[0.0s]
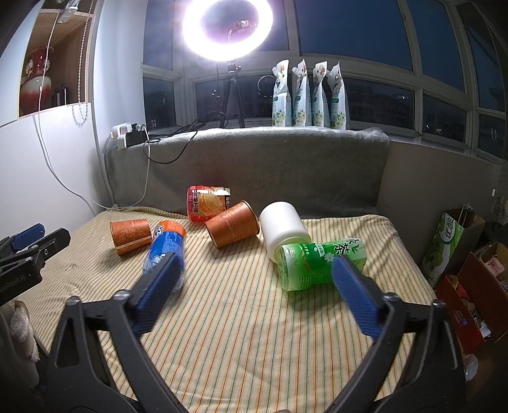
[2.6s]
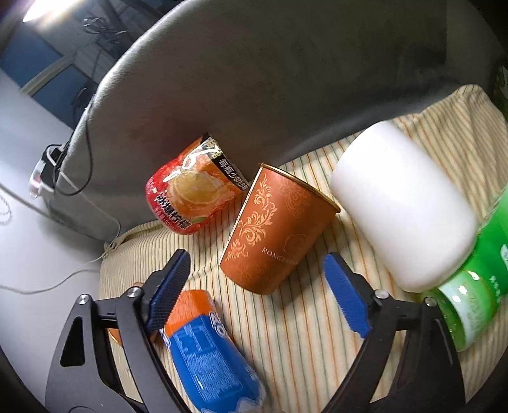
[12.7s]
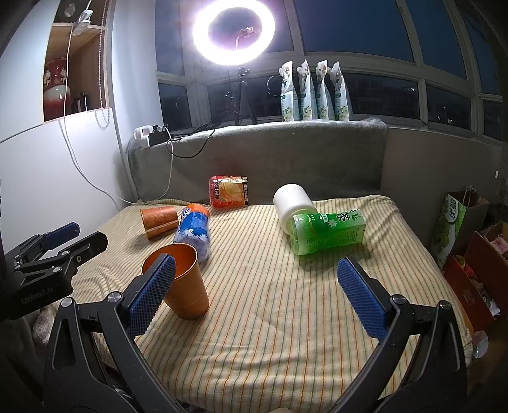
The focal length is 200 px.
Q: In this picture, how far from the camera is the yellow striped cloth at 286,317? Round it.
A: 20 centimetres.
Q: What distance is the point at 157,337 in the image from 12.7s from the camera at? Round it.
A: 18 centimetres.
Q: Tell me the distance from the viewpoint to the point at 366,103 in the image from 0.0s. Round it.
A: 98 centimetres.
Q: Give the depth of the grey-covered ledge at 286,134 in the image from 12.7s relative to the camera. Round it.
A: 48 centimetres.
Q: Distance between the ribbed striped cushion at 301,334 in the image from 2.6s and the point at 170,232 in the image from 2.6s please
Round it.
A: 22 centimetres.
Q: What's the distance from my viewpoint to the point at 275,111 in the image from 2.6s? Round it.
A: 20 centimetres.
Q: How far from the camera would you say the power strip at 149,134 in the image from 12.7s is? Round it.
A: 57 centimetres.
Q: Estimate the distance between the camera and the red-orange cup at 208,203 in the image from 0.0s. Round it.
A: 41 centimetres.
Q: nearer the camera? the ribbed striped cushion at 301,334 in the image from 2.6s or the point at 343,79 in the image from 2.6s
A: The ribbed striped cushion at 301,334 in the image from 2.6s.
